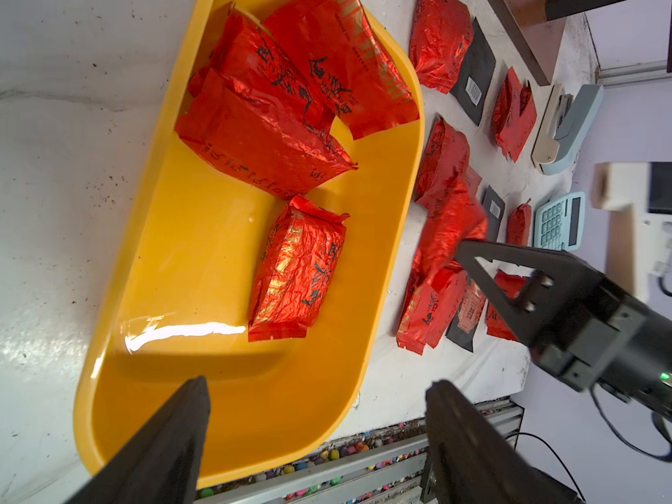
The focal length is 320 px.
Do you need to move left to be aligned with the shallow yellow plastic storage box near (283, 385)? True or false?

true

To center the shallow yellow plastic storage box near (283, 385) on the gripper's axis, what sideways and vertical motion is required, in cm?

To line the gripper up with the shallow yellow plastic storage box near (283, 385) in its own frame, it should move 2.8 cm left and 12.1 cm down.

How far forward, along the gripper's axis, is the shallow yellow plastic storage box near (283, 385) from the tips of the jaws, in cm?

For the fingertips to be even with the shallow yellow plastic storage box near (283, 385), the arm must advance 9.5 cm.

